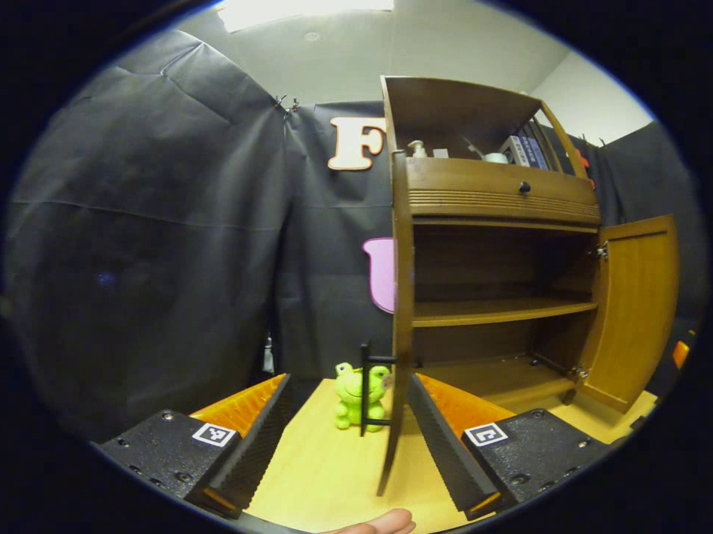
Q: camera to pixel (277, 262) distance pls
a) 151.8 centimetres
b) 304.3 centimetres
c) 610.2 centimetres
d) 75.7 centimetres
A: d) 75.7 centimetres
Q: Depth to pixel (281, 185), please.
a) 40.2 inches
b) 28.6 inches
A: b) 28.6 inches
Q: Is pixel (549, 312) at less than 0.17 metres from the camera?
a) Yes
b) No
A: b) No
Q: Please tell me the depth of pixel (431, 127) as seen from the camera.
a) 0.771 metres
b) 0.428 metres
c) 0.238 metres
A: a) 0.771 metres
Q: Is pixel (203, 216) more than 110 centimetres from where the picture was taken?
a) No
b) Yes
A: a) No
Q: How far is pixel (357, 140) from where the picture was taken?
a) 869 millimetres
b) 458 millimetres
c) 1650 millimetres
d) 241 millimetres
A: a) 869 millimetres
